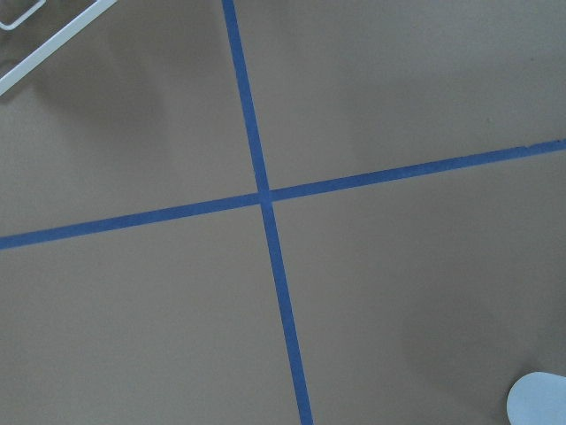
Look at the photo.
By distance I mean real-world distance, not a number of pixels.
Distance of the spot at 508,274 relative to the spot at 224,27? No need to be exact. about 32 centimetres
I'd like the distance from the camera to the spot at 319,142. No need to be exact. about 35 centimetres
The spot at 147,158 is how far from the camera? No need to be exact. about 34 centimetres
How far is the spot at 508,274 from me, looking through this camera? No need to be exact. about 35 centimetres
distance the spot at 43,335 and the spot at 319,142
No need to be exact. about 27 centimetres
